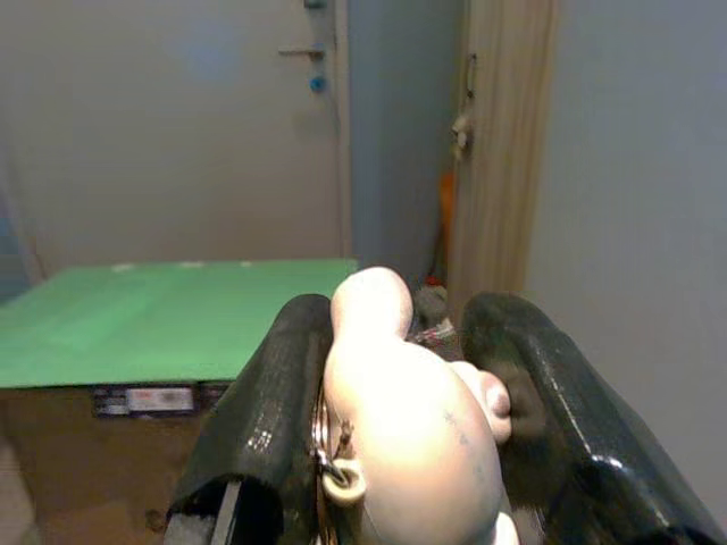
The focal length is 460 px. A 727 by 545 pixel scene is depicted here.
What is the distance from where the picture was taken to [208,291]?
84.4 cm

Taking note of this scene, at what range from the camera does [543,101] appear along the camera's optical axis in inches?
28.53

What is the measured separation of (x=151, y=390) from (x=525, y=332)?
0.606 meters

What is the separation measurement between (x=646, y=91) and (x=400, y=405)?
0.606 meters

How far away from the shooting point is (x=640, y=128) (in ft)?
1.778

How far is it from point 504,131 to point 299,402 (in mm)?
1039

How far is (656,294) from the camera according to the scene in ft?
1.805

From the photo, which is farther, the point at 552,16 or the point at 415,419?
the point at 552,16

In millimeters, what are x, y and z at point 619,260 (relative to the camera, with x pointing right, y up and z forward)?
(326, 14, 598)

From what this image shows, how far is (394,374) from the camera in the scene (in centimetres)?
6.5

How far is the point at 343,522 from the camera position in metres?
0.061

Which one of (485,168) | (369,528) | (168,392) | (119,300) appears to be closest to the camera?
(369,528)

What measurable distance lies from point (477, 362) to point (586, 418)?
0.094 feet

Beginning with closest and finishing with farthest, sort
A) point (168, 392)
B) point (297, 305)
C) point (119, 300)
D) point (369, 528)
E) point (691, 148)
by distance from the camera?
point (369, 528) → point (297, 305) → point (691, 148) → point (168, 392) → point (119, 300)

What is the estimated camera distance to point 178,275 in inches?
35.79

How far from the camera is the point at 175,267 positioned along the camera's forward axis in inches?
37.20

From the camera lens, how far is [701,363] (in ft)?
1.663

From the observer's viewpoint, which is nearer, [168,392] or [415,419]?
[415,419]

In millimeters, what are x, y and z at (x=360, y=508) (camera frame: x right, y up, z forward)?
(-1, -30, 59)

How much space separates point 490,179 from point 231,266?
24.05 inches

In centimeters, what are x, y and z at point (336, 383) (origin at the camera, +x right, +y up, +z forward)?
(-0.5, -1.6, 6.8)

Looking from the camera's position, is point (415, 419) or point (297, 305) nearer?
point (415, 419)

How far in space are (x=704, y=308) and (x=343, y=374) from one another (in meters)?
0.562
